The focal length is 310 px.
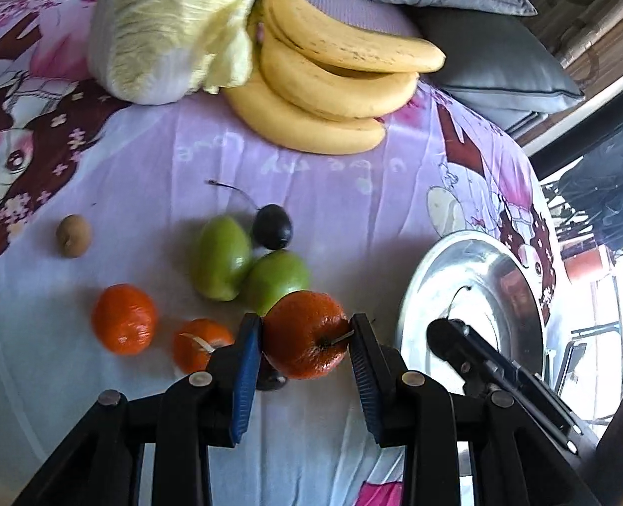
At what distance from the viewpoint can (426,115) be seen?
350mm

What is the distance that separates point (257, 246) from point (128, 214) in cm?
9.3

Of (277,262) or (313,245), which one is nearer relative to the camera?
(277,262)

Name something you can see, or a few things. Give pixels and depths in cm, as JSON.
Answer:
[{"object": "orange tangerine", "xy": [305, 340], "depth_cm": 11.1}, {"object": "pale cabbage", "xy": [176, 8], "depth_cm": 11.2}, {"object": "dark cherry", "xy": [272, 227], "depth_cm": 19.5}, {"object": "lilac cartoon-print cloth", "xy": [314, 182], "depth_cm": 24.5}, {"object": "small brown fruit", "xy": [74, 236], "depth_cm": 14.3}]

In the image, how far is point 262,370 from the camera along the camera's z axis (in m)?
0.168

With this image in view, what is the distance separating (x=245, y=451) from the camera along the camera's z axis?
160 mm

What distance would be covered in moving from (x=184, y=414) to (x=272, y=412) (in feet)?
0.417

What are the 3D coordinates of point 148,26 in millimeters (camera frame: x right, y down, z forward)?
(-92, -129, 118)

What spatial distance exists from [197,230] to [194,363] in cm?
8.9

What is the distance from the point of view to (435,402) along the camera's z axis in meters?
0.069

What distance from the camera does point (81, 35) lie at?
192 mm

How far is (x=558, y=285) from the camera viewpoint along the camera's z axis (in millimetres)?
359

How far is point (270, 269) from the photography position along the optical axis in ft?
0.569

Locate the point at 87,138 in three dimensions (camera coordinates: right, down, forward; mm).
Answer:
(-173, -88, 176)

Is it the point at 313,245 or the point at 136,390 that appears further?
the point at 313,245

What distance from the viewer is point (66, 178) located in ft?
0.535

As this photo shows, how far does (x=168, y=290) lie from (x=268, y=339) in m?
0.095

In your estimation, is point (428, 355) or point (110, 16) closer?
point (110, 16)
